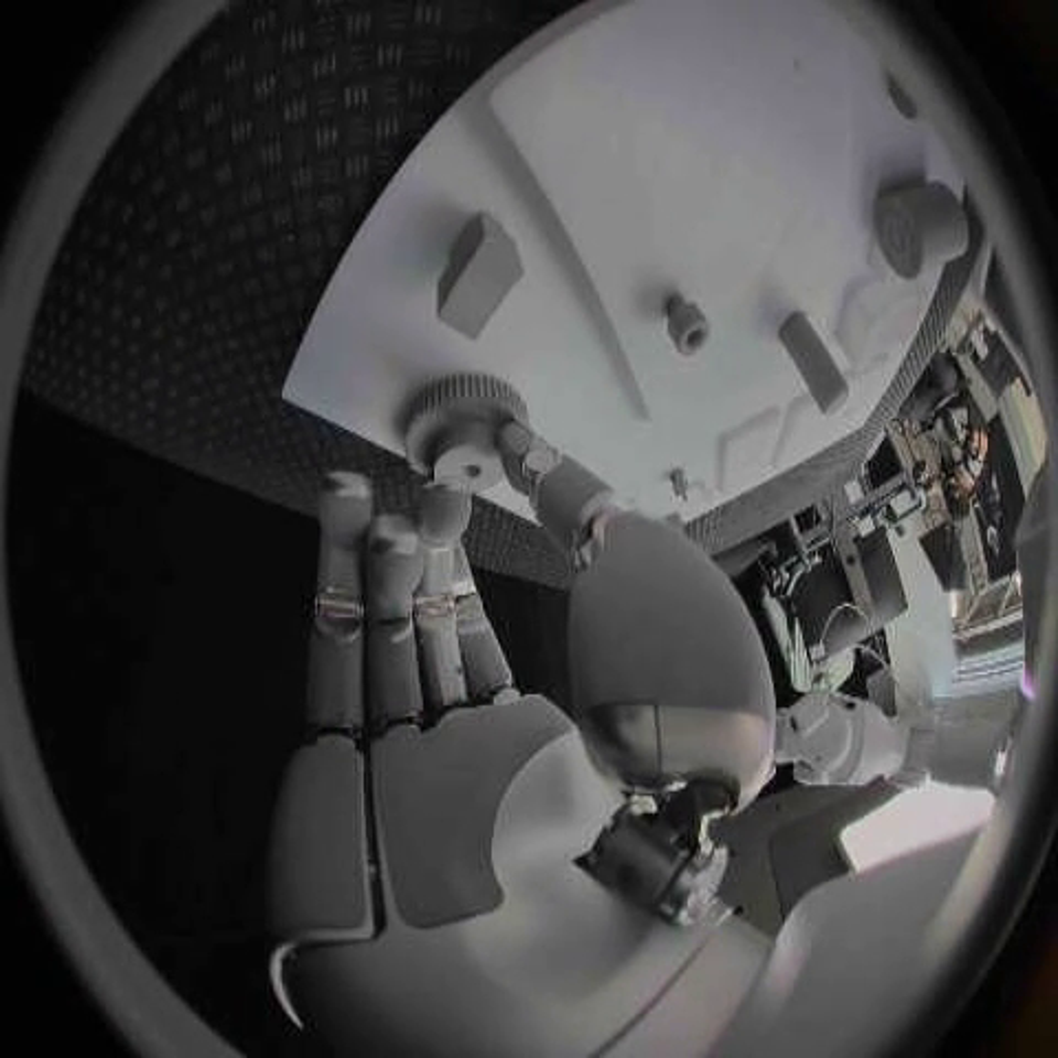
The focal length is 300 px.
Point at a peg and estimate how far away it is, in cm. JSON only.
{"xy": [688, 325], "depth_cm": 7.7}
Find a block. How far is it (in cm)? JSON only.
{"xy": [477, 270], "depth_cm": 5.9}
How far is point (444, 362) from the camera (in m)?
0.11
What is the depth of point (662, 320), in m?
0.09
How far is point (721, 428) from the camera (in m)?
0.18
